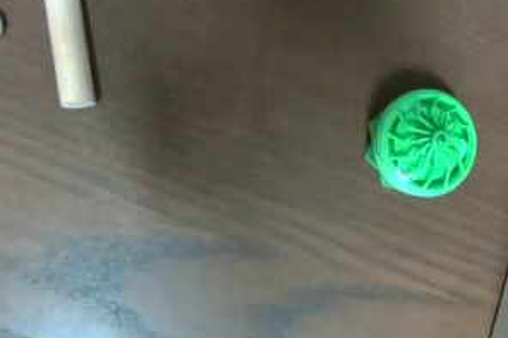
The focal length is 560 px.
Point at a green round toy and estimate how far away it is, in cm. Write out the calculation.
Position in the image: (423, 144)
Endpoints: (421, 90), (421, 196)
Size in pixels = 196 - 90 = 106 px
Physical size ≈ 5.1 cm
Depth = focal length * physical size / size in pixels = 560 * 5.1 / 106 = 26.9 cm
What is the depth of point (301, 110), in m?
0.278
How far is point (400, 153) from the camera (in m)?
0.263
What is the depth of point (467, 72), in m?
0.296
